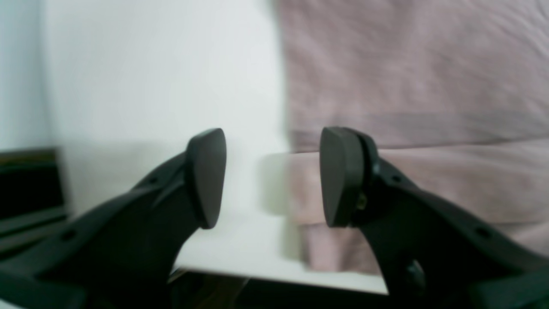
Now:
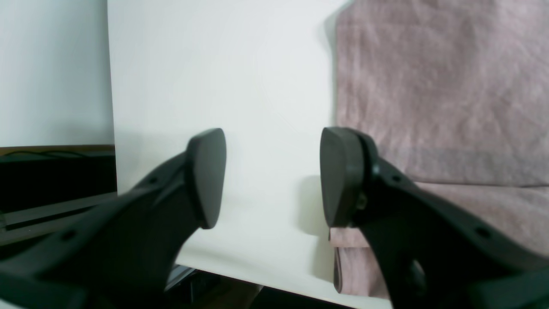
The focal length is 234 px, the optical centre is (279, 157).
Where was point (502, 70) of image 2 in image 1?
[442, 24]
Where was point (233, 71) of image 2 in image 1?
[177, 54]
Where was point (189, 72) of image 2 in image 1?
[131, 60]
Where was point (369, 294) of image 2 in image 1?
[338, 270]
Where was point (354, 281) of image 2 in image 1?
[321, 258]
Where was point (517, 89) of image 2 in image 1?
[458, 43]
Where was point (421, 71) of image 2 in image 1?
[365, 33]
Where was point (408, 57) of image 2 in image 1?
[350, 20]
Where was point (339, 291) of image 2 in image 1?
[309, 269]
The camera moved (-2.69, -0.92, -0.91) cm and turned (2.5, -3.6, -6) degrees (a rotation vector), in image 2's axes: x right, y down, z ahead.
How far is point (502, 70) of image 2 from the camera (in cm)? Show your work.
In image 1: (442, 24)
Lens distortion: small
Corrected for the turn = (442, 24) rotated by (-2.5, 3.6, 6) degrees = (474, 50)
Disparity in x = 474 − 502 = -28 px
Pixels from centre = 474 − 279 = 195 px
Depth = (focal length × move right − pixels from centre × move ahead) ÷ disparity = (234 × (-2.69) − 195 × (-0.91)) ÷ (-28) = (-629.46 − (-177.45)) ÷ (-28) = -452.01 ÷ (-28) = 16.1 cm
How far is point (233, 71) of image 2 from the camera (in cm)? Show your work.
In image 1: (177, 54)
Lens distortion: small
Corrected for the turn = (177, 54) rotated by (-2.5, 3.6, 6) degrees = (206, 59)
Disparity in x = 206 − 233 = -27 px
Pixels from centre = 206 − 279 = -73 px
Depth = (focal length × move right − pixels from centre × move ahead) ÷ disparity = (234 × (-2.69) − (-73) × (-0.91)) ÷ (-27) = (-629.46 − 66.43) ÷ (-27) = -695.89 ÷ (-27) = 25.8 cm
